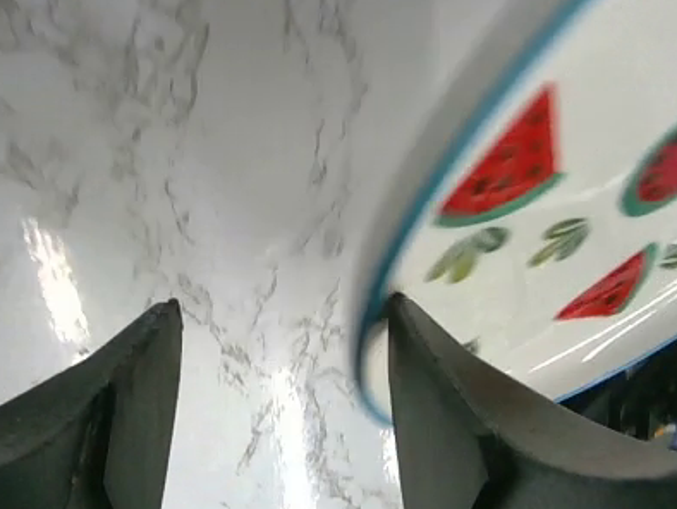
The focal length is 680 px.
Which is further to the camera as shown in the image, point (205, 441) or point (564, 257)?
point (205, 441)

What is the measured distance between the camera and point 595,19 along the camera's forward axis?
0.138 metres

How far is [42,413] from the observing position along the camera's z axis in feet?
0.271

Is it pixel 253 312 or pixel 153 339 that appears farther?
pixel 253 312

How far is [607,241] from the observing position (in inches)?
7.45

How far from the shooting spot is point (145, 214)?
0.210m

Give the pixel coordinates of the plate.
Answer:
[603,160]

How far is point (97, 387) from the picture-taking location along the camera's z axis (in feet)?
0.300

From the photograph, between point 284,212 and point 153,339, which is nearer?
point 153,339

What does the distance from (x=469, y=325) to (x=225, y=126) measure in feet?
0.341

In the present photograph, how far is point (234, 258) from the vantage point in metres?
0.239

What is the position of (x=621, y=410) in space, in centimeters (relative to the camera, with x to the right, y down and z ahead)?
(20.5, 11.4, 51.1)

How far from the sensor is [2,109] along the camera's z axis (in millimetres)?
172

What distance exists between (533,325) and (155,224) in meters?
0.120

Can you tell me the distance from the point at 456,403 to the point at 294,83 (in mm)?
173

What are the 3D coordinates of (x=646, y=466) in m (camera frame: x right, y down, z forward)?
(0.028, 0.019, 0.063)

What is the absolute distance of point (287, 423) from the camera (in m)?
0.280

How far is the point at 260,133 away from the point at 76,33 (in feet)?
0.239
